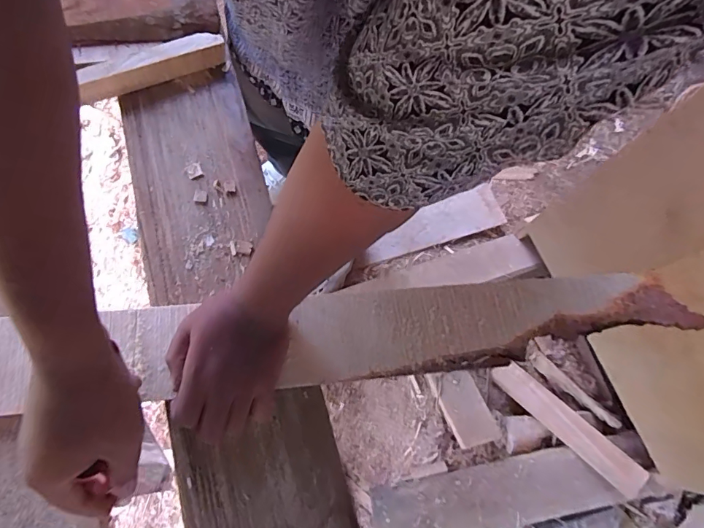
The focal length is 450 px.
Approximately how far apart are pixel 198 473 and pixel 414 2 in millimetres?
432

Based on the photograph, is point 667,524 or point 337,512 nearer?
point 337,512

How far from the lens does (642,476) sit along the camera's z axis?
1155mm

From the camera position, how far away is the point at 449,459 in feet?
3.832

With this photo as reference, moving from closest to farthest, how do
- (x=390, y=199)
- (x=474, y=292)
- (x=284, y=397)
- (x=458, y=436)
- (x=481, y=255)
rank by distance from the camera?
(x=390, y=199) → (x=284, y=397) → (x=474, y=292) → (x=458, y=436) → (x=481, y=255)

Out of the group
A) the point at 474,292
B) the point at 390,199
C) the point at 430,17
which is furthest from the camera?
the point at 474,292

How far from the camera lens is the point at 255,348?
41.9 cm

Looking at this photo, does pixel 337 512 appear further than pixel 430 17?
Yes

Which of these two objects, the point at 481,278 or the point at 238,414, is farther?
the point at 481,278

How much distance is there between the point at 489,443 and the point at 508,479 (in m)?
0.083

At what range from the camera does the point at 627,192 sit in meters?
0.857

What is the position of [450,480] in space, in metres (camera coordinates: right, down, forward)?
(0.213, 0.494, 1.131)

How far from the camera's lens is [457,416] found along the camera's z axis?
1.143 meters

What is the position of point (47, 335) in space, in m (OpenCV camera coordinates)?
(-0.176, 0.041, 0.241)

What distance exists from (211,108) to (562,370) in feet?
3.698

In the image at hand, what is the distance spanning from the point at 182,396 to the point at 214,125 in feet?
1.061

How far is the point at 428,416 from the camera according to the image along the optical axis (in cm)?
119.0

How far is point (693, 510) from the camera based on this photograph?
1272mm

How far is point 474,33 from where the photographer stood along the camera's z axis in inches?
6.57

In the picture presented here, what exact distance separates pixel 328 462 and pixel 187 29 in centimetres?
53.3

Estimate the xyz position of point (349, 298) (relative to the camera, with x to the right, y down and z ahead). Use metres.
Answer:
(-0.007, 0.035, 0.493)

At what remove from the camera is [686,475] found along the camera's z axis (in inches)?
41.43

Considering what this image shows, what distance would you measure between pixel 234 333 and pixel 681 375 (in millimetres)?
1009
